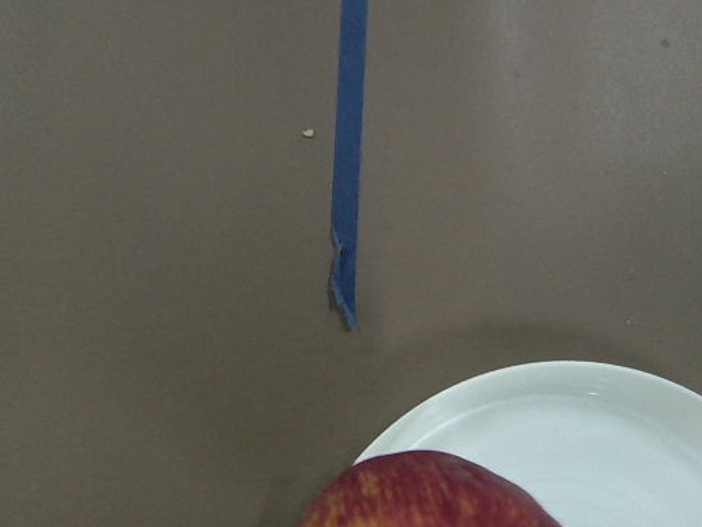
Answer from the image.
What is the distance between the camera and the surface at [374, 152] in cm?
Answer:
Roughly 24.5 centimeters
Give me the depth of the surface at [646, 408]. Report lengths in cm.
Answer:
Roughly 22.1 centimeters
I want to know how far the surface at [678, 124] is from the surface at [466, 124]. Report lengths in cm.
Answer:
Roughly 8.3 centimeters
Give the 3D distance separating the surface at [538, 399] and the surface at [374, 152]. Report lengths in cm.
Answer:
Roughly 11.0 centimeters
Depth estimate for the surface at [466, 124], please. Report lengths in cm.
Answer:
Roughly 24.5 centimeters
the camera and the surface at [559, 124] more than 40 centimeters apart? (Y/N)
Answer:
N
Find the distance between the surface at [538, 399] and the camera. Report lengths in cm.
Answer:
Roughly 22.4 centimeters
